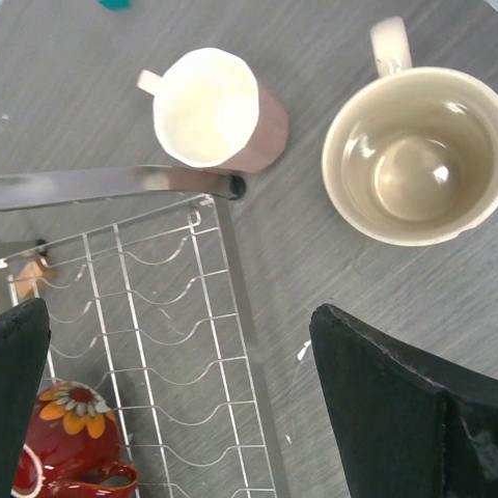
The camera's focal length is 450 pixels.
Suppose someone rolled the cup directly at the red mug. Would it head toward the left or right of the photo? left
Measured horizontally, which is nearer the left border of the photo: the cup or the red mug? the red mug
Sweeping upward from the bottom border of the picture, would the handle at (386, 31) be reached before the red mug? no
